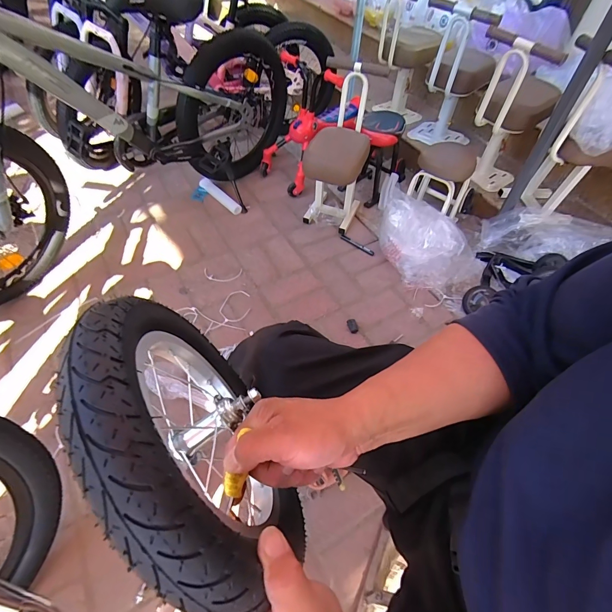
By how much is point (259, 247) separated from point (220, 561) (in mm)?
1108

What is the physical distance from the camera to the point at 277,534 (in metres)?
0.235

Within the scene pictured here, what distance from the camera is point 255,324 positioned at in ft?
3.305

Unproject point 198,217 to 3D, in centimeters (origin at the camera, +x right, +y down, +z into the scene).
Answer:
(-41.3, -34.2, 130.2)

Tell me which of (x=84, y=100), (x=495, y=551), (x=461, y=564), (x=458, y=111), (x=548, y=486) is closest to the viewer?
(x=548, y=486)

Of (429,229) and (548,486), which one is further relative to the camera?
(429,229)

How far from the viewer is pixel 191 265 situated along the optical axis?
113.8 centimetres

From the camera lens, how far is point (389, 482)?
1.441 feet

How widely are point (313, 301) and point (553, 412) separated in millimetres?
834

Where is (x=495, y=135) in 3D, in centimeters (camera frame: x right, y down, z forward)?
(62.8, -56.7, 112.0)

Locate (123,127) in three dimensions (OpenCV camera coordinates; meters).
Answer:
(-0.516, -0.504, 0.952)

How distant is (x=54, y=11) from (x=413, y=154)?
1417 mm

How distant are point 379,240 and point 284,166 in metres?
0.660

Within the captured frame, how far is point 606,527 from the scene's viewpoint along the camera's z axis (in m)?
0.199

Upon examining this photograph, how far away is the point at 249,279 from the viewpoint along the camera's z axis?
111.5cm

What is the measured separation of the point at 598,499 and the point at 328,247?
1.073 metres

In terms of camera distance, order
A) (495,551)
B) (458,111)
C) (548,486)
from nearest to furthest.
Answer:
1. (548,486)
2. (495,551)
3. (458,111)

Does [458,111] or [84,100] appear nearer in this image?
[84,100]

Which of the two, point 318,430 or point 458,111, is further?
point 458,111

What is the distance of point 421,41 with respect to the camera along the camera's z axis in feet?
4.281

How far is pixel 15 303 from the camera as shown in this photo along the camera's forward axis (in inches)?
39.97

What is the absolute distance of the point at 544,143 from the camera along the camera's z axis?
40.99 inches

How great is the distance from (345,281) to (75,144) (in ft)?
3.185
